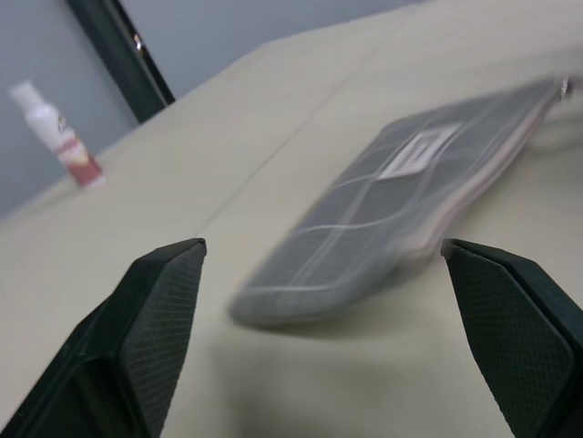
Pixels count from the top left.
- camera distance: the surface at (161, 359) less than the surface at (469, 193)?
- Yes.
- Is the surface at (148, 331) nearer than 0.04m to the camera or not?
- No.
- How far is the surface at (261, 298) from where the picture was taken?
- 0.167m.
